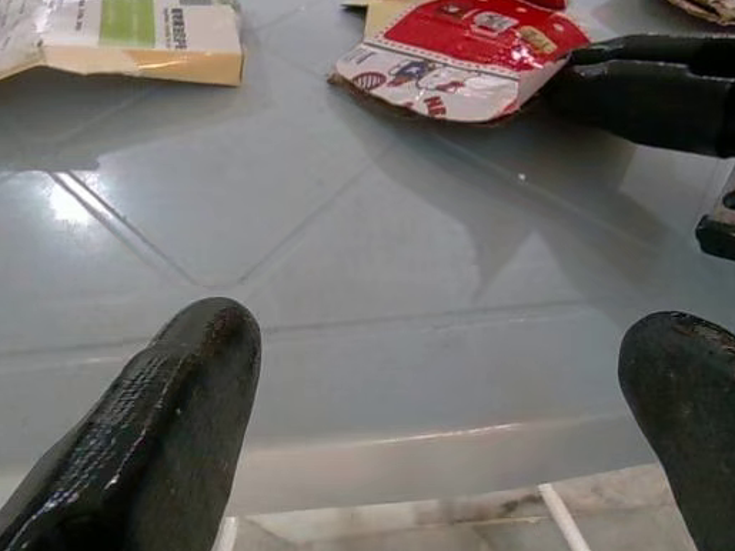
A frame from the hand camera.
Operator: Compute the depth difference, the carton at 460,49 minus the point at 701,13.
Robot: approx. -0.042 m
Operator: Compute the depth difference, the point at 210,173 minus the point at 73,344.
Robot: approx. 0.054 m
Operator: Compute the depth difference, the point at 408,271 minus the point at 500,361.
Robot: approx. 0.024 m
